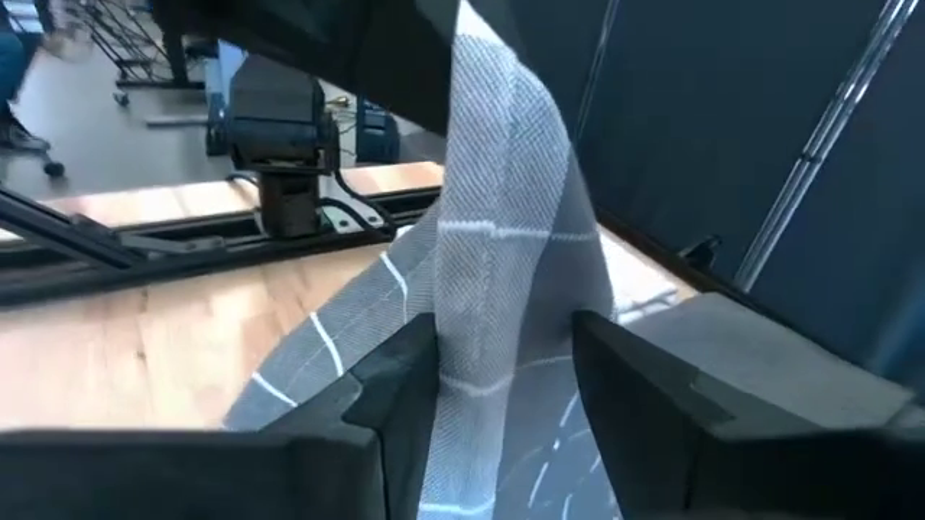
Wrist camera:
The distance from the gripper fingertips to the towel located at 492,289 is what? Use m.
roughly 0.021 m
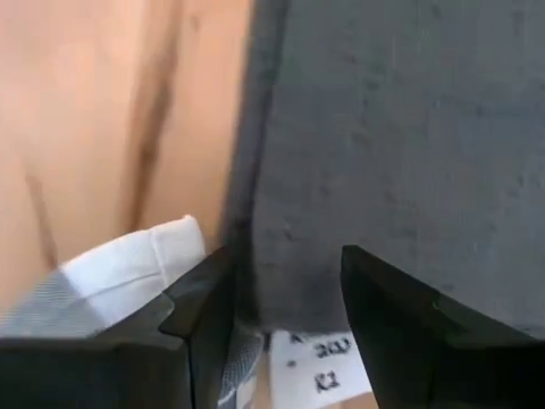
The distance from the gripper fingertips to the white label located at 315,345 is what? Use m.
roughly 0.033 m
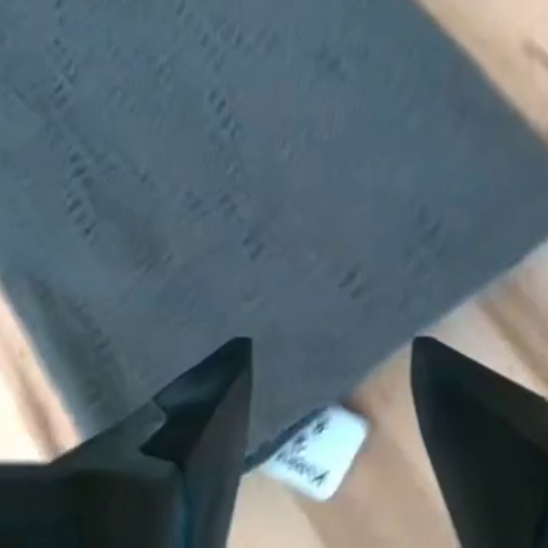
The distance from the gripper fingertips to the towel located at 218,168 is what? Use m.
roughly 0.109 m
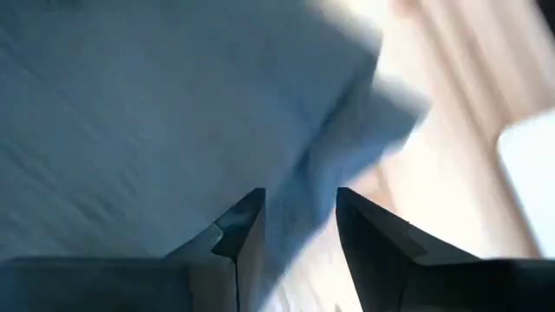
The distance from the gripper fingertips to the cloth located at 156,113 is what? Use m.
roughly 0.087 m
